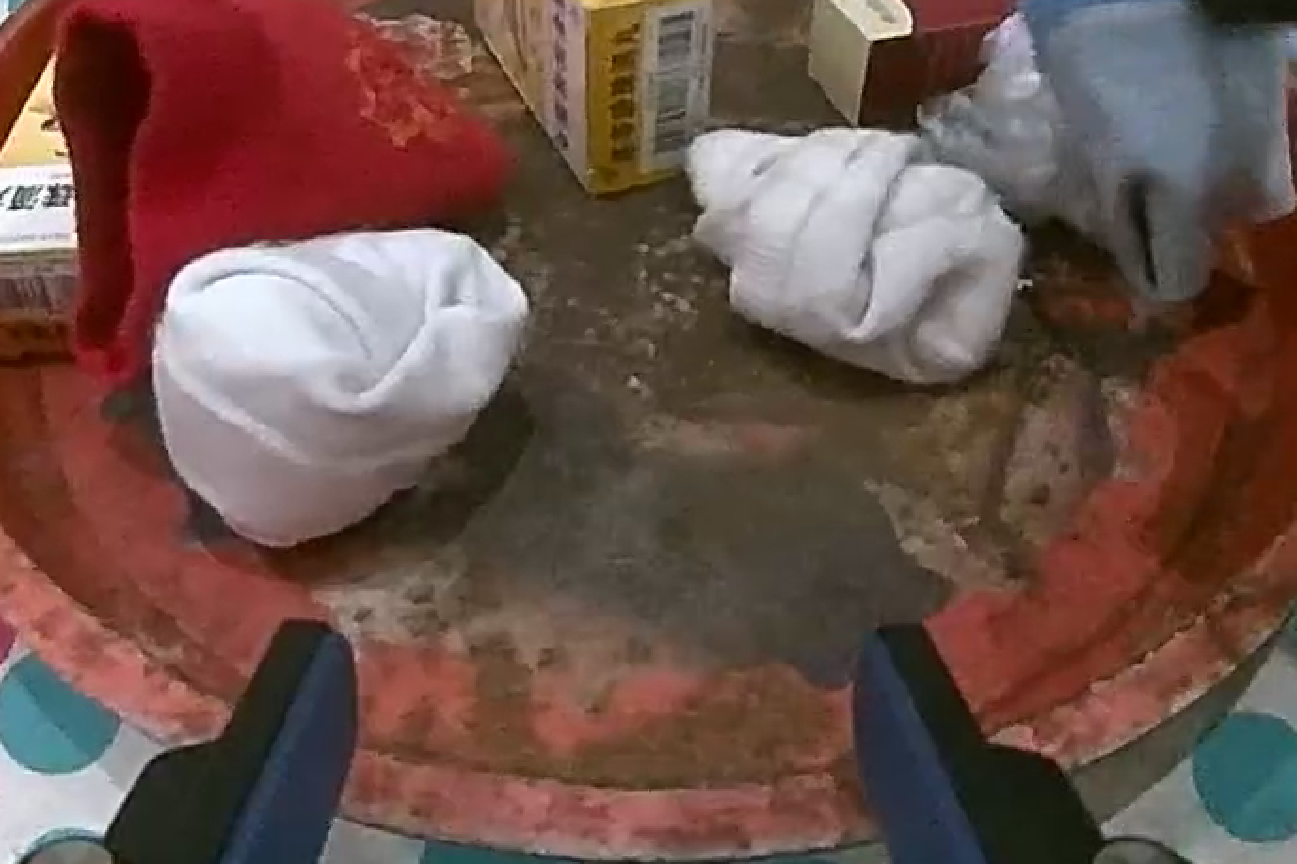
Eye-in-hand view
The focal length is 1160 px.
Query: Seen through the back of a slide of this image, which side holds the balled white sock @ (339, 392), right or left?
A) right
B) left
Result: A
Query: After the red sock @ (262, 147) and the knotted white sock @ (853, 230) trade places, the knotted white sock @ (853, 230) ends up on which side of where it started in the image, right or left?
A) left
B) right
Result: A
Query: Gust hitting the light blue sock @ (1154, 108) on its outward-facing side: would it move right or left in the photo?
A) left
B) right
Result: A
